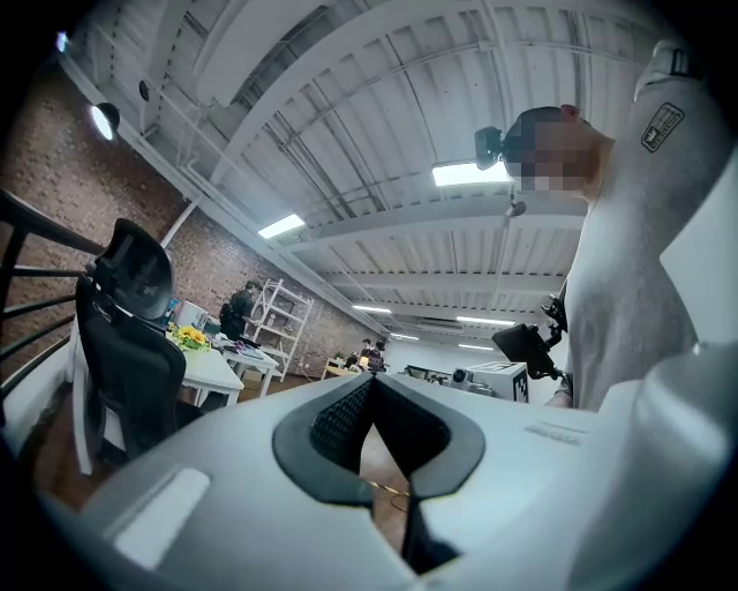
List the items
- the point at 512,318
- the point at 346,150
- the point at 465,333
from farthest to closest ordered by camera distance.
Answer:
the point at 465,333
the point at 512,318
the point at 346,150

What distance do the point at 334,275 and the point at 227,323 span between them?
314.0 cm

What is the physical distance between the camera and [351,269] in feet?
14.31

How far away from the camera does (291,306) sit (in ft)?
13.90

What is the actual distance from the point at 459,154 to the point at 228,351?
9.227 feet

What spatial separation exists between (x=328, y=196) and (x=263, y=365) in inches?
92.81

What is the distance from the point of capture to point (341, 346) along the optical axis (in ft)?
19.57

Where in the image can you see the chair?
(132, 346)

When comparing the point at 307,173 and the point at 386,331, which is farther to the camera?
the point at 386,331

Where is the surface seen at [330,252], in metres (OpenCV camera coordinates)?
(-0.926, -0.854, 3.805)

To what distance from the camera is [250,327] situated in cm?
330.9

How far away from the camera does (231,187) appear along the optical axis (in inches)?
100.29

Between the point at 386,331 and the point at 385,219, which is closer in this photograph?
the point at 385,219

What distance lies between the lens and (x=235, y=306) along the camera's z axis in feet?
6.79

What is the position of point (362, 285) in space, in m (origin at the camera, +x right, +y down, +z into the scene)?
(-0.223, -0.113, 4.300)

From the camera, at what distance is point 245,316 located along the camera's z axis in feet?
7.05

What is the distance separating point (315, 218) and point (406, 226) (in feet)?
5.66

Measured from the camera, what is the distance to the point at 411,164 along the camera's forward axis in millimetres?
1630
